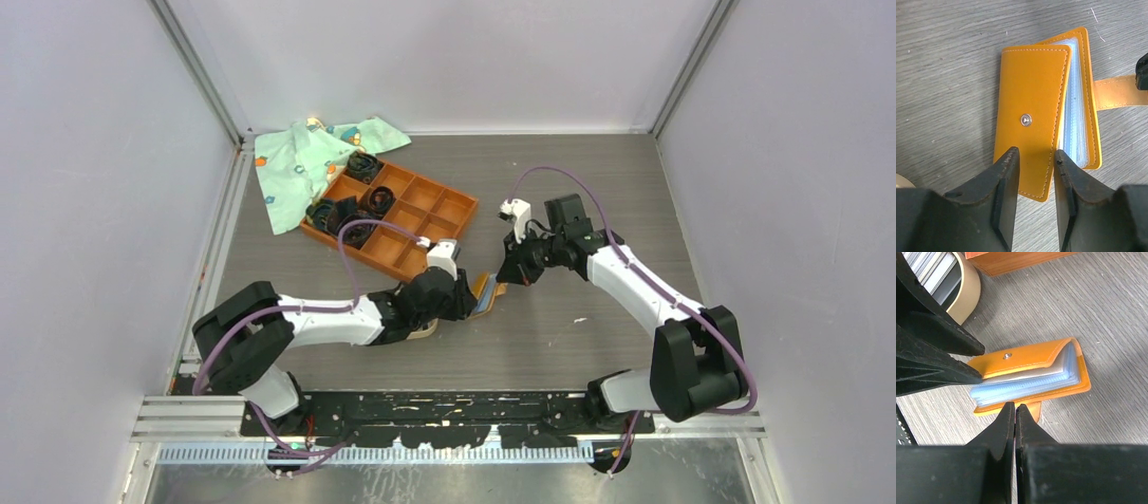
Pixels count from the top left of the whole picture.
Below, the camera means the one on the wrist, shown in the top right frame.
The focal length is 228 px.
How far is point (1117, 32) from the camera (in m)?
0.26
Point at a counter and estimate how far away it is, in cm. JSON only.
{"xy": [933, 79], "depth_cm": 17.2}
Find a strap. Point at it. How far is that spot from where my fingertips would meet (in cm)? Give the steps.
Where the fingertips would meet: pixel (1035, 154), depth ≈ 14.9 cm
Strap: pixel (1113, 92), depth ≈ 15.5 cm
Forward = object depth - fingertip depth = 15.5 - 14.9 = 0.6 cm
Right of the fingertips ≈ 5.4 cm
Down from the fingertips ≈ -4.2 cm
Distance = √(forward² + right² + down²) = √(0.6² + 5.4² + (-4.2)²) = 6.9 cm
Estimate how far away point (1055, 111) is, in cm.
14.6
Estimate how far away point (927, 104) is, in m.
0.17
